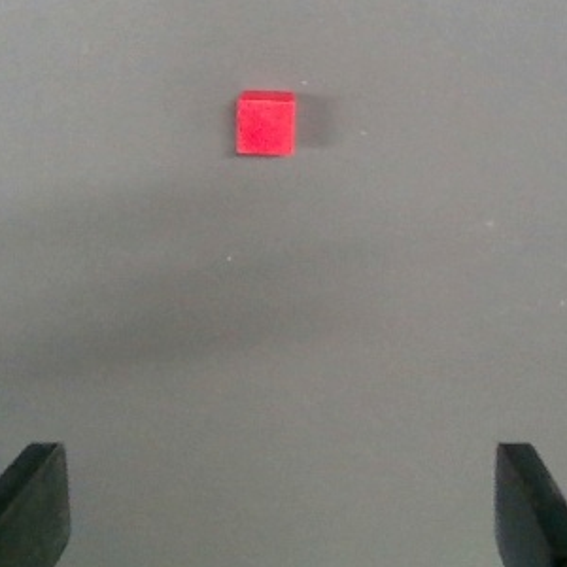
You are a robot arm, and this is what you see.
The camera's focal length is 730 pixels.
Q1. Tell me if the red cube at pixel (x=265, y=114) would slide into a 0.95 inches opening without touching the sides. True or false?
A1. False.

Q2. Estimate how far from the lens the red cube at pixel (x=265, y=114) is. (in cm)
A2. 46.9 centimeters.

